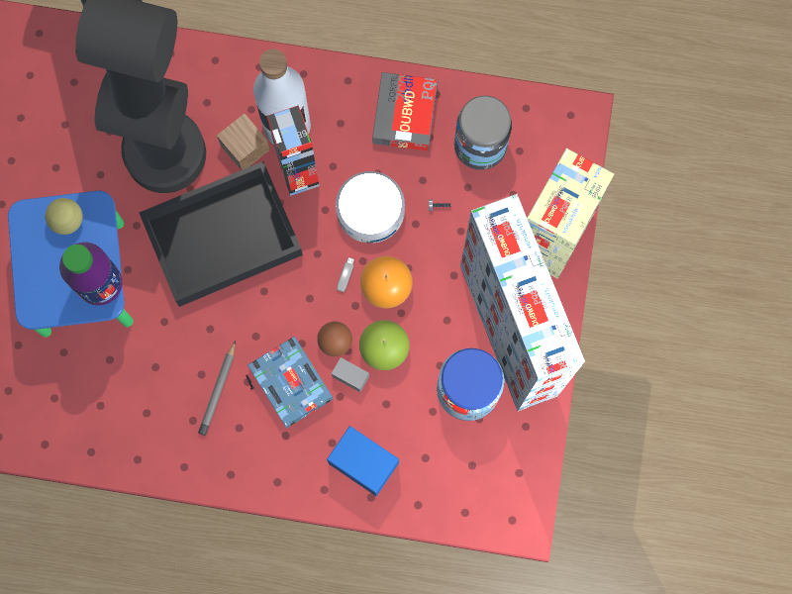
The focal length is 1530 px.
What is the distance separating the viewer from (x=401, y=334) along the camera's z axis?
183.0 centimetres

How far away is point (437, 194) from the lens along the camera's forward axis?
1913 millimetres

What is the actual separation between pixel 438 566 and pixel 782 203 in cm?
90.8

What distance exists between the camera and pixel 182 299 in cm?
185.6

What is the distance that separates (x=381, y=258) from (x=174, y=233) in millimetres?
265

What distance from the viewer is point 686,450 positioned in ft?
8.837

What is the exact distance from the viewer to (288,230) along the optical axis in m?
1.868

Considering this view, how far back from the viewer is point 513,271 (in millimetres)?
1614

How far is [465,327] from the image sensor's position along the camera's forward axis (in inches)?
74.00

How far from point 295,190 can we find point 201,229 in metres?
0.127

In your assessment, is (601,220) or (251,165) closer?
(251,165)

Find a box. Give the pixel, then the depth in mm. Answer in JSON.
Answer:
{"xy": [362, 460], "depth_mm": 1782}

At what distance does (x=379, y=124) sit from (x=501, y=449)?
1.412 feet

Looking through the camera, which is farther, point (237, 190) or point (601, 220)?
point (601, 220)

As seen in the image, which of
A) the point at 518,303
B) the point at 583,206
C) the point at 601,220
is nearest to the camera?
the point at 518,303

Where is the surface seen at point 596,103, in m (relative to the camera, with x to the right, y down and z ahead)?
(0.254, -0.246, 1.937)

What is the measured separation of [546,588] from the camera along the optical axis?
104.17 inches

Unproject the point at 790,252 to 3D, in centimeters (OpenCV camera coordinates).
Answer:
(71.4, -8.0, 276.5)
